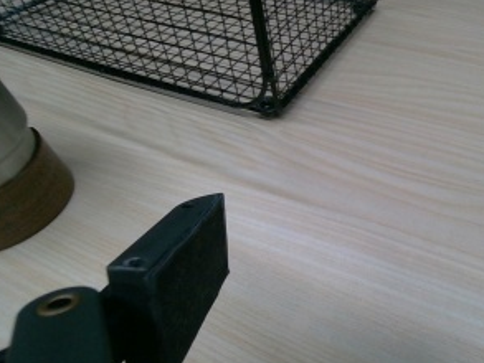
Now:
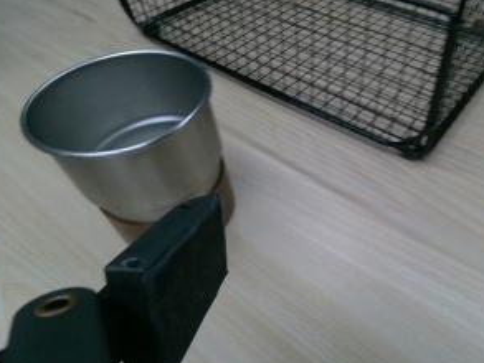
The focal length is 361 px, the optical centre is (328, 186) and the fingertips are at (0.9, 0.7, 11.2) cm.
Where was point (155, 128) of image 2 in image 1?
out of view
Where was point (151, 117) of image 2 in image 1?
out of view
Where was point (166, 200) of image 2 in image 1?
out of view
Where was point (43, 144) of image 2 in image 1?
out of view
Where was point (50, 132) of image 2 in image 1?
out of view
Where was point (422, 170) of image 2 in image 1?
[279, 127]
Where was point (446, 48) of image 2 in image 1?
[254, 2]
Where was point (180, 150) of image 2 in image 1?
out of view
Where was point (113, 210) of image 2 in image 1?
out of view
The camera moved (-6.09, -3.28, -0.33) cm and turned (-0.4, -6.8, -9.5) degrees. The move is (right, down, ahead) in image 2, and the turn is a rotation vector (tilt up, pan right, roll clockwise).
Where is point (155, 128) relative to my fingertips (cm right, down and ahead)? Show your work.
Same point in image 1: out of view, so can't triangulate
Depth: about 21.1 cm
Right of the camera = (x - centre x) * depth / focal length = (155 - 328) * 21.1 / 361 = -10.1 cm
Down from the camera = (y - centre y) * depth / focal length = (128 - 186) * 21.1 / 361 = -3.4 cm
Offset = (right, down, depth) - fingertips = (-10.1, -3.4, 21.1) - (0.9, 0.7, 11.2) = (-11.0, -4.1, 9.9) cm
Would the fingertips close on that exact spot? no
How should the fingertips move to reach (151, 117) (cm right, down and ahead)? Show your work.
Same point in image 1: out of view, so can't triangulate
Depth: about 20.8 cm
Right of the camera = (x - centre x) * depth / focal length = (151 - 328) * 20.8 / 361 = -10.2 cm
Down from the camera = (y - centre y) * depth / focal length = (117 - 186) * 20.8 / 361 = -4.0 cm
Offset = (right, down, depth) - fingertips = (-10.2, -4.0, 20.8) - (0.9, 0.7, 11.2) = (-11.1, -4.7, 9.6) cm
Would the fingertips close on that exact spot? no
